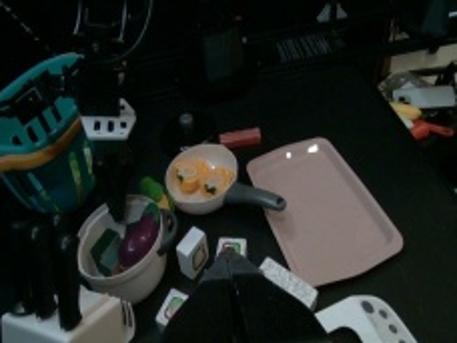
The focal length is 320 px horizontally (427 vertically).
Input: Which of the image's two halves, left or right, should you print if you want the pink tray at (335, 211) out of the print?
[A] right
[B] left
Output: B
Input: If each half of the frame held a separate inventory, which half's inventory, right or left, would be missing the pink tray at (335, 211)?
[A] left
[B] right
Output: A
